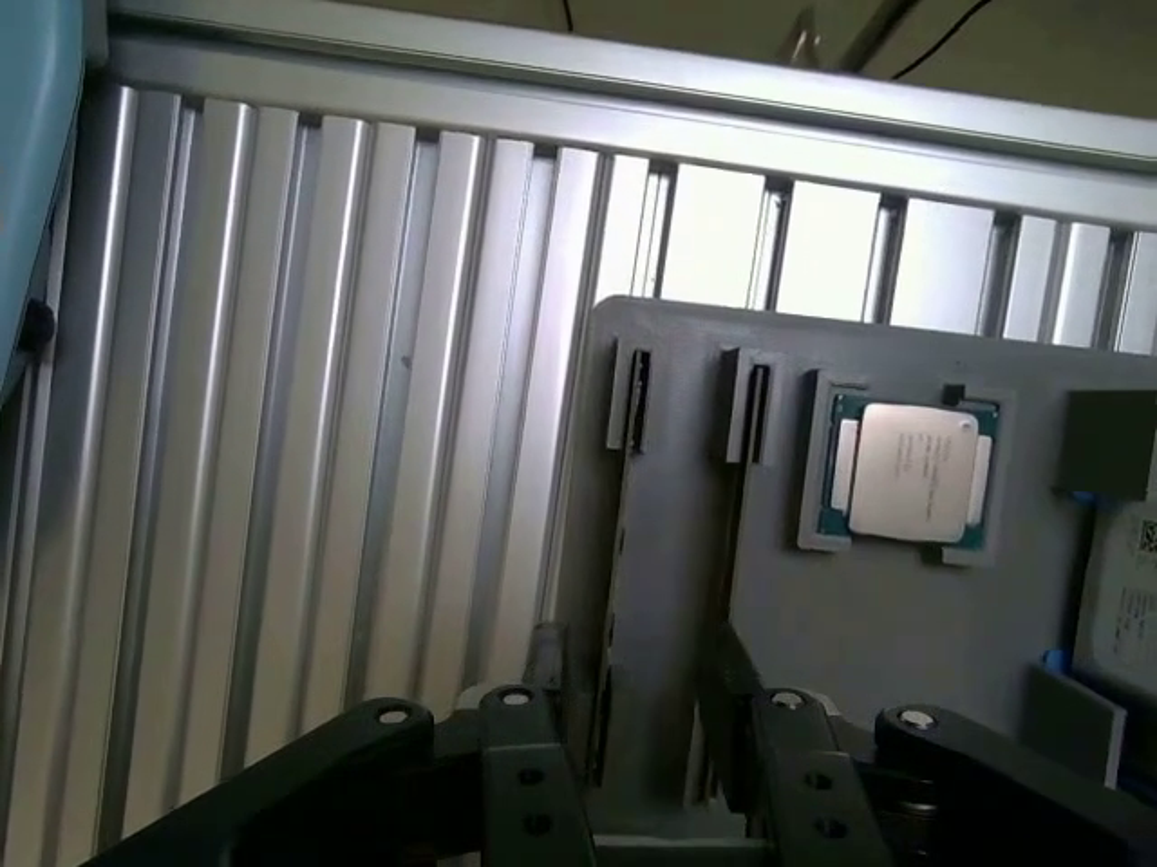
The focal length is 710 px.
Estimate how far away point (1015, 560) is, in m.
0.237
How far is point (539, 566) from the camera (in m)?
0.246
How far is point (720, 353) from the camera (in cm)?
23.6
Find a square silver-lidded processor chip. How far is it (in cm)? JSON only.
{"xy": [917, 450], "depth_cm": 22.3}
